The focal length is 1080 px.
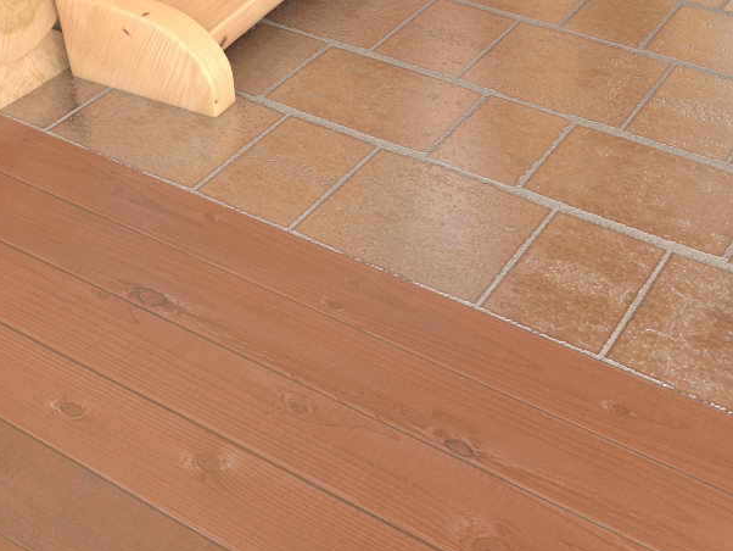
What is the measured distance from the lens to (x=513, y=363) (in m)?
2.27

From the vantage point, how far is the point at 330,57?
3.23m

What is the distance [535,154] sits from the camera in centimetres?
283

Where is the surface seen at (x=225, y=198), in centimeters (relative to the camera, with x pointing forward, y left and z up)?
(272, 35, 19)

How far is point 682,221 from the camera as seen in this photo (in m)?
2.61

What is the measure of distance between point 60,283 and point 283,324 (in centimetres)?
54

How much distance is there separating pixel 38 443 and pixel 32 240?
64cm

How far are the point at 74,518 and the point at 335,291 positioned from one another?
2.46 feet

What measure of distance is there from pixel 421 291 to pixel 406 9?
4.42 ft

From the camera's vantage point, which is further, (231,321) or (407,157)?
(407,157)

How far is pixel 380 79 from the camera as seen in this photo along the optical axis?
10.3 ft

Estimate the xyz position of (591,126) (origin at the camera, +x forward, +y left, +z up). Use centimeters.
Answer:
(292, -62, 41)

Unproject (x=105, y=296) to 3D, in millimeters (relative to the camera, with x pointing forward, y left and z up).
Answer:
(2462, 585, -46)

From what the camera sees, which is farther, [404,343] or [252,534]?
[404,343]

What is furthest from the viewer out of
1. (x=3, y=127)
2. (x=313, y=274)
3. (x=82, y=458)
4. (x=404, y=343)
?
(x=3, y=127)

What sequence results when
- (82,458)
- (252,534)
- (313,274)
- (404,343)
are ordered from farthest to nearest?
(313,274), (404,343), (82,458), (252,534)

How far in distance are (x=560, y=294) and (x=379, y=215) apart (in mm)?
506

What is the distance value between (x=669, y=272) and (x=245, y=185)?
3.52 ft

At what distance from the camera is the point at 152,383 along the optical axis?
2259 millimetres

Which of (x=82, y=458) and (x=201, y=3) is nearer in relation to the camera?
(x=82, y=458)

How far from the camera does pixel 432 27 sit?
132 inches

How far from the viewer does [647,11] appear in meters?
3.40

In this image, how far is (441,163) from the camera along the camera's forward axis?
9.21 feet
